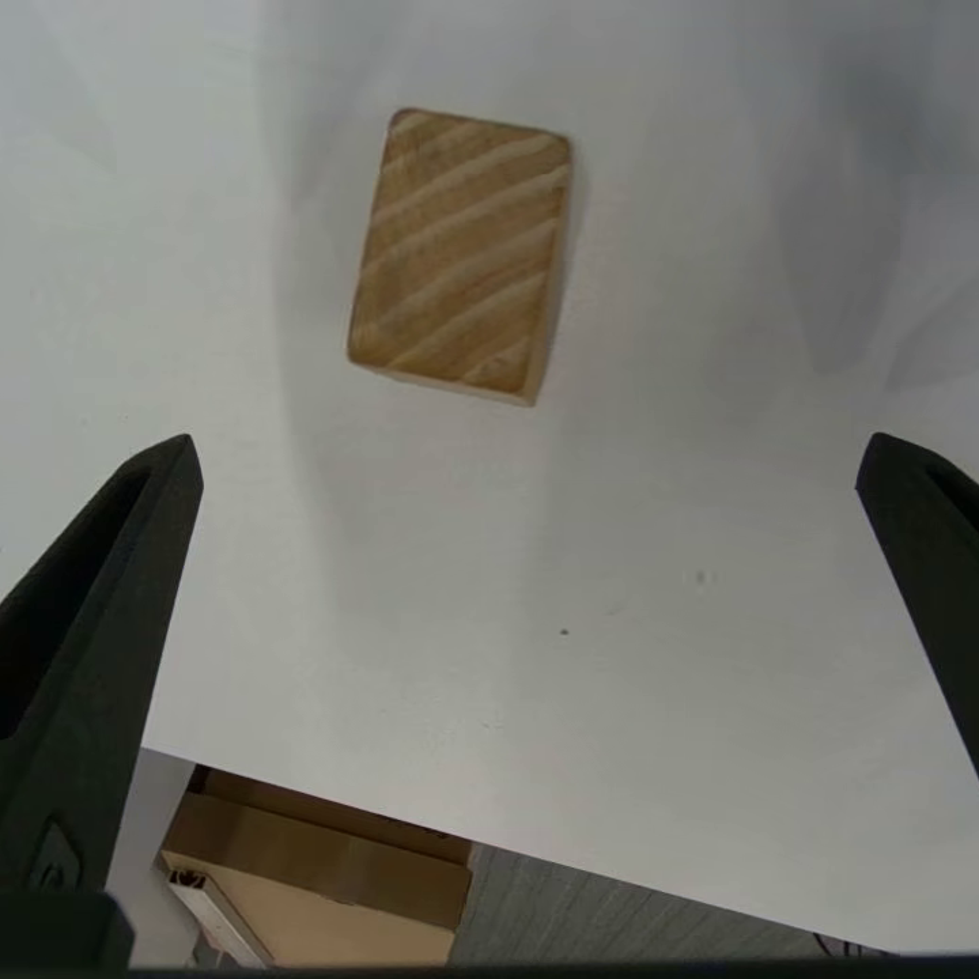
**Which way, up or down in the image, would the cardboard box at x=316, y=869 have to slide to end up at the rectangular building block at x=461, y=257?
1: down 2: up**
2

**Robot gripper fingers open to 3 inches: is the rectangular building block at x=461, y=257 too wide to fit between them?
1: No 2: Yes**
1

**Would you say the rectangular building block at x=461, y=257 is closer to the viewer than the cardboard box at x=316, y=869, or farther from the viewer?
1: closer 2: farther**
1

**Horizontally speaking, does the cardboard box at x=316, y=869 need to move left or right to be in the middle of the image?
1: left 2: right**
2

